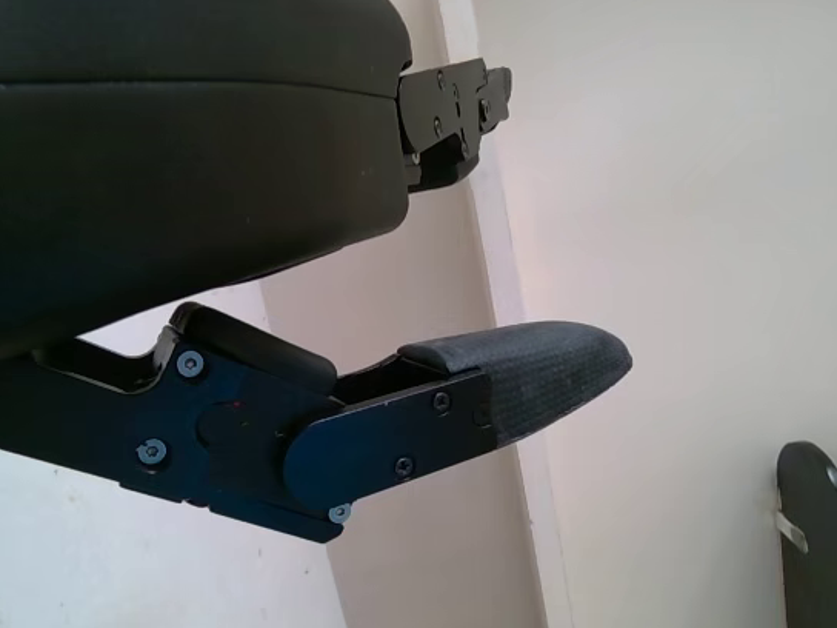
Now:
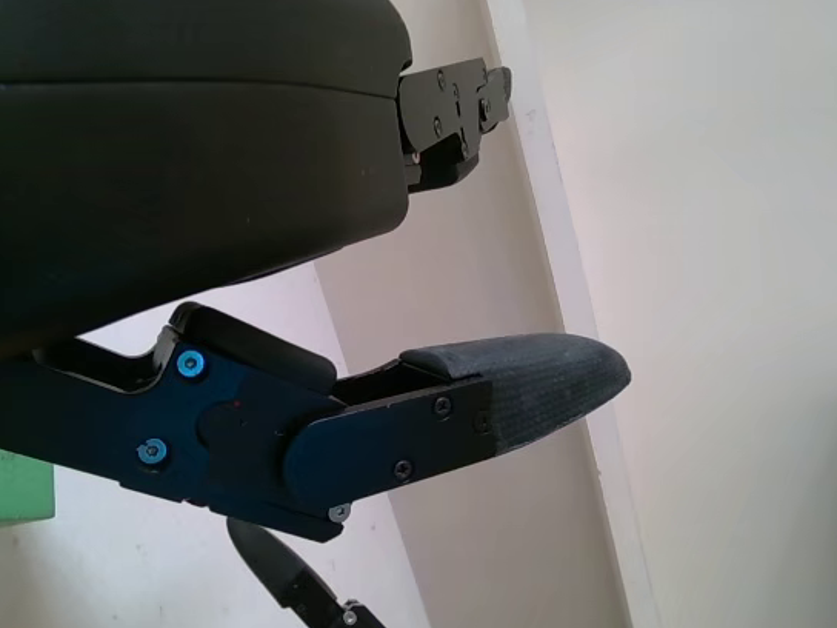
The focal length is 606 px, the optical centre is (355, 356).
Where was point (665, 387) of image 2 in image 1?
[594, 441]
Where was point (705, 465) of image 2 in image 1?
[628, 518]
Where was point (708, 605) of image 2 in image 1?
out of view
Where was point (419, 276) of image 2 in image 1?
[365, 322]
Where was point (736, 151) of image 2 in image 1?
[664, 225]
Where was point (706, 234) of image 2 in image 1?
[636, 300]
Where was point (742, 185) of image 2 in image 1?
[669, 257]
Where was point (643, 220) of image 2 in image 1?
[580, 283]
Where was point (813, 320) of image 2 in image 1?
[728, 386]
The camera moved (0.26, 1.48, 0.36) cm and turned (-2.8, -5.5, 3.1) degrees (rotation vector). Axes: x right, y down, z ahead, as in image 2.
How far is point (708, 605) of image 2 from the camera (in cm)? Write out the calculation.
Same point in image 1: out of view, so can't triangulate
Depth ≈ 78.7 cm
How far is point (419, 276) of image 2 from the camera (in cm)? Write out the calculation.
Same point in image 1: (365, 322)
Lens distortion: small
Without the rotation = (365, 322) rotated by (2.8, 5.5, -3.1) degrees = (421, 290)
Shift in y = 290 - 276 = 14 px
Pixels from centre = 290 - 356 = -66 px
Depth = (focal length · move down - pixels from centre · move ahead) / shift = (606 · 1.48 - (-66) · 0.36) / 14 = (896.88 - (-23.76)) / 14 = 920.64 / 14 = 65.8 cm
